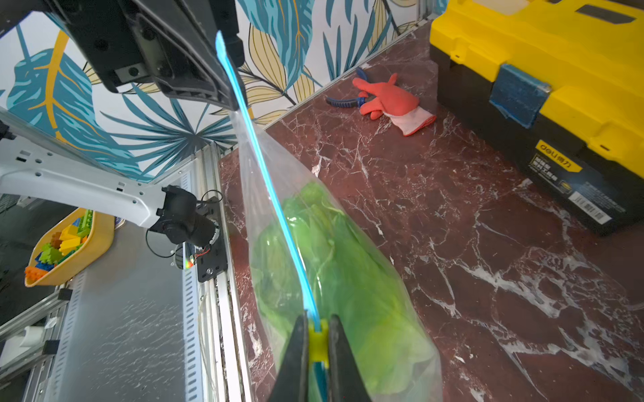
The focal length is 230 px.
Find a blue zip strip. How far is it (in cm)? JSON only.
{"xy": [220, 46], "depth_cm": 12.0}
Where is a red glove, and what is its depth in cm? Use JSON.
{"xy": [394, 102], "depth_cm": 48.9}
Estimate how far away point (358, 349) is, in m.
0.13
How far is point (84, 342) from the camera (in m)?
0.54
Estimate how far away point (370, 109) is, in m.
0.52
